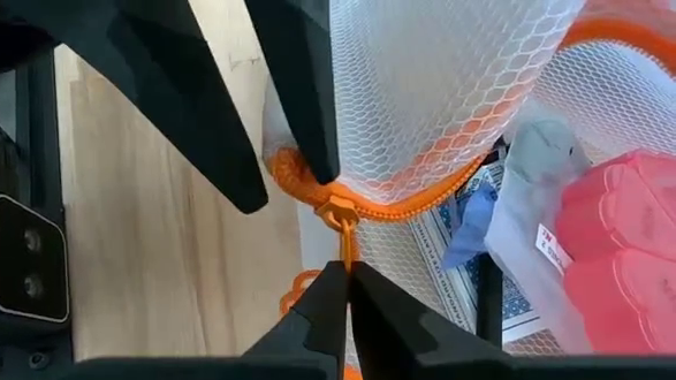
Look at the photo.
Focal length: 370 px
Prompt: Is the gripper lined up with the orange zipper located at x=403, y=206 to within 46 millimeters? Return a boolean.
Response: True

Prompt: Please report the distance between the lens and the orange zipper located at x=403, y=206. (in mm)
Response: Around 103 millimeters.

